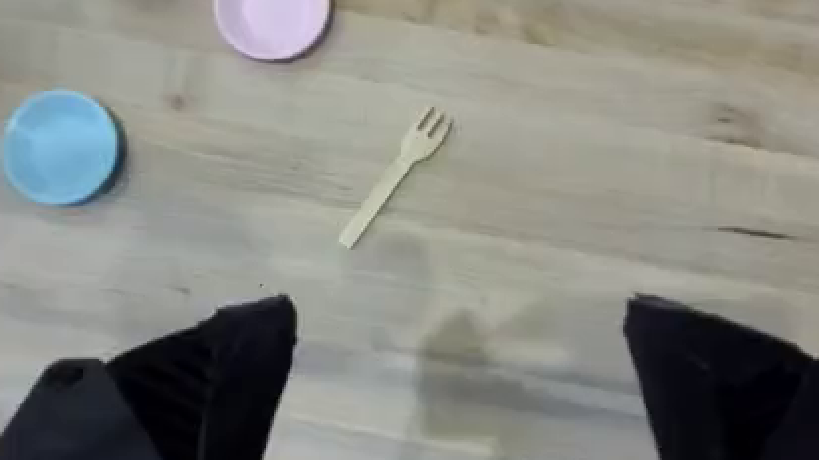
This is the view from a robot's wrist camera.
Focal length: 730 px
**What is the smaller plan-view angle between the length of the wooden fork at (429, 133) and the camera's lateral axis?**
51°

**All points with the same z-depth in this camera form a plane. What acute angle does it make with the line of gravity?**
81°

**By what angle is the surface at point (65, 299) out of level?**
0°

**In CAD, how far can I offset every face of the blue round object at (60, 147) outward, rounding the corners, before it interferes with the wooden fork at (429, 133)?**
15.9cm

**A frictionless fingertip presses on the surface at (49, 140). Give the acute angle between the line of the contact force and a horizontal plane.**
88°

